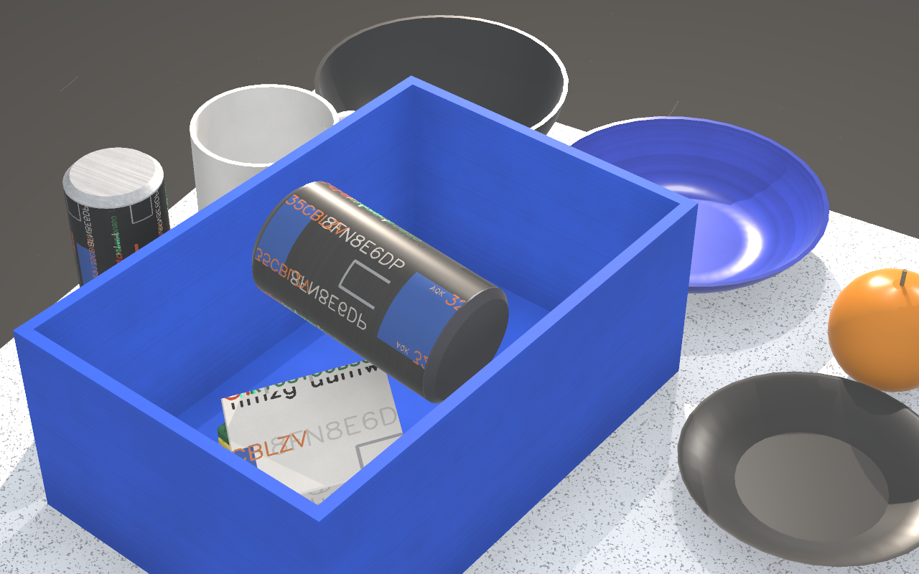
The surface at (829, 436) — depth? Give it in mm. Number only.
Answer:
957
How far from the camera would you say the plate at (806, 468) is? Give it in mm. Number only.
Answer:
938
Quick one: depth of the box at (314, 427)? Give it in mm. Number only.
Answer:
870
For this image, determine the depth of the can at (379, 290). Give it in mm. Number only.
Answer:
847
